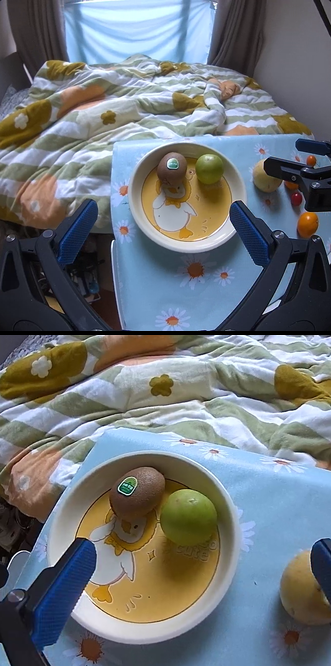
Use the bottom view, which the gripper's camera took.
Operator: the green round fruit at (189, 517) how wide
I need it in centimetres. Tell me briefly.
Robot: The green round fruit at (189, 517) is roughly 5.2 centimetres across.
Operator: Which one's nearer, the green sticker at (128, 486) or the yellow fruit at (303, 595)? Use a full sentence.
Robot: Between the yellow fruit at (303, 595) and the green sticker at (128, 486), the nearer to the camera turns out to be the yellow fruit.
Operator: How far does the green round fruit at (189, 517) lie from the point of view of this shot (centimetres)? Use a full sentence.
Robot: Looking through the camera, the green round fruit at (189, 517) is about 21.7 centimetres away.
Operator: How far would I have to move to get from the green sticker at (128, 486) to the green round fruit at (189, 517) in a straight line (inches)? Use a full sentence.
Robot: The estimated distance from the green round fruit at (189, 517) to the green sticker at (128, 486) is 2.9 inches.
